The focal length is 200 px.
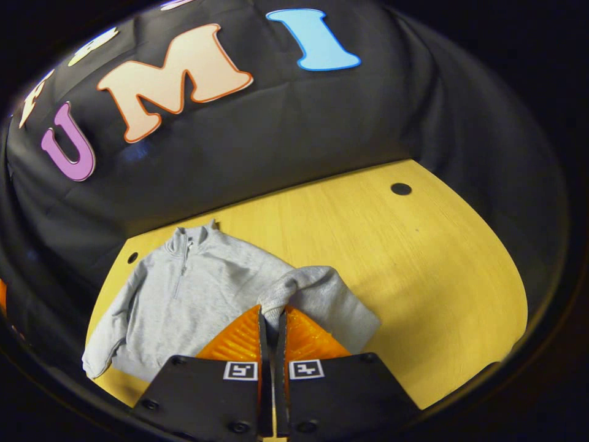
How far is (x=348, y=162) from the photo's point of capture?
0.519m

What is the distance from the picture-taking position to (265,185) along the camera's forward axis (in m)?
0.541

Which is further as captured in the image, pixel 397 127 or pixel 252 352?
pixel 397 127

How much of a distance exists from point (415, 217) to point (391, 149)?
265 mm

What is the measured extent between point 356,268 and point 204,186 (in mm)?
456

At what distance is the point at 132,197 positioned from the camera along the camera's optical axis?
0.469m

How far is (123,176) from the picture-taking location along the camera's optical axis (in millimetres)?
413

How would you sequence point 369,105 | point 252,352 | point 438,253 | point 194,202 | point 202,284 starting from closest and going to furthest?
point 252,352 < point 438,253 < point 202,284 < point 369,105 < point 194,202

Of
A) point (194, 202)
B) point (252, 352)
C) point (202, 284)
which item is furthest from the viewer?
point (194, 202)

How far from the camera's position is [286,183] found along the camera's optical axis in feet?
1.799

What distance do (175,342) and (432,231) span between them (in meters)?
0.545

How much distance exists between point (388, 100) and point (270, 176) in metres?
0.421

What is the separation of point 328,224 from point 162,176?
472mm

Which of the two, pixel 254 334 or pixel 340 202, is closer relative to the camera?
pixel 254 334

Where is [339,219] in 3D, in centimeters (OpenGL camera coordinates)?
(9.9, 0.4, -42.4)

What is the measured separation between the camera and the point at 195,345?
0.240 m

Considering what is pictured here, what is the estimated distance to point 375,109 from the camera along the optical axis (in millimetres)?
412

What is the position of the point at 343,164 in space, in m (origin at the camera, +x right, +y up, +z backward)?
(0.139, 0.179, -0.520)

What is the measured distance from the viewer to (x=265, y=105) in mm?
391

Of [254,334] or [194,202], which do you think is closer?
[254,334]

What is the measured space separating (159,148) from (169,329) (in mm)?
496

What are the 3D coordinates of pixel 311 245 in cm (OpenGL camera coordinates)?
(3.4, -5.6, -38.8)

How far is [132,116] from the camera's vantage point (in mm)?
308
